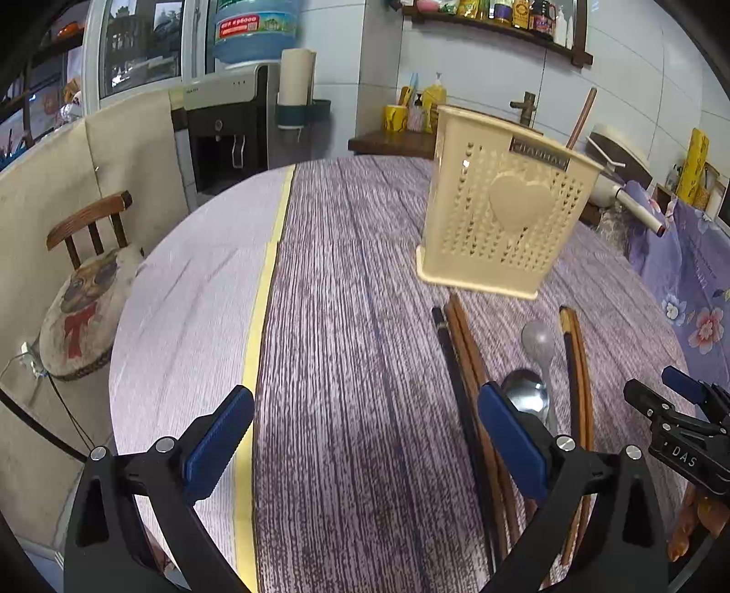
Report the depth value at pixel 321,169. Report lengths in millimeters.
464
Where along the depth axis is pixel 198,292, counting from the camera (millimeters)?
222
Measure pixel 329,429 to pixel 321,169, straight line. Report lengths in millimeters.
452
Give an estimate of the distance between pixel 437,445 and pixel 198,292. Report lengths in millimeters.
229
Estimate depth: pixel 329,429. Report lengths in millimeters.
152
How far away from the viewer does pixel 576,390 sit (millimeters)?
171
Give the depth of pixel 325,415 relative to the camera. Report lengths in millimeters.
159
In this image, is pixel 535,185 over 130 mm away from the camera? (Y/N)
Y
